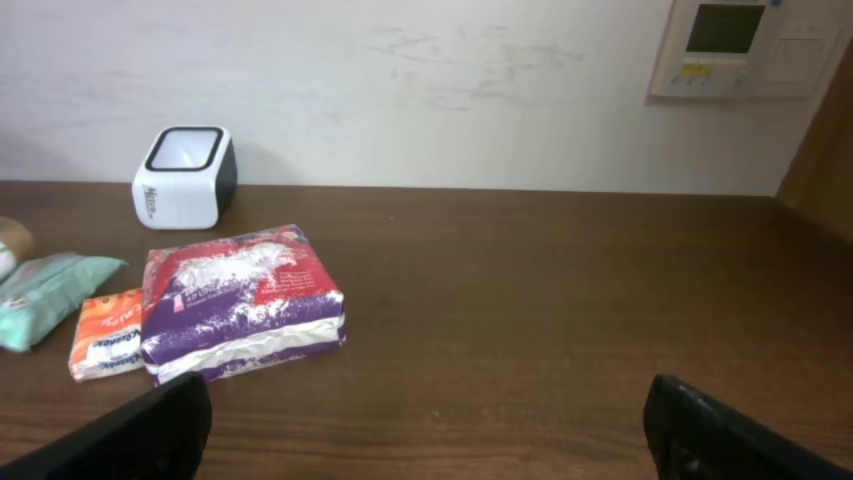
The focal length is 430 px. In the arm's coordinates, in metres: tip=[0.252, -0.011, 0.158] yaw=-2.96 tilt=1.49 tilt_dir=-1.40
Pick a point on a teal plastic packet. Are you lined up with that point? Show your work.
Teal plastic packet: pixel (55, 280)
Where the gripper would land if it went straight down: below the picture
Error right in the picture ≈ -0.288 m
Error up in the picture ≈ 0.213 m
Picture right, in the arm's axes = (cos(yaw), sin(yaw)) = (cos(-2.96), sin(-2.96)) = (-0.984, -0.181)
Picture up, in the arm's axes = (-sin(yaw), cos(yaw)) = (0.181, -0.984)
Move = error right * picture right + error up * picture up = -0.288 * (-0.984, -0.181) + 0.213 * (0.181, -0.984) = (0.322, -0.157) m
Target = tip + move = (0.252, -0.011) + (0.322, -0.157) = (0.574, -0.168) m
Length of the move = sqrt(0.322^2 + (-0.157)^2) = 0.358 m
Lined up (within 0.02 m)? 0.358 >= 0.02, so no
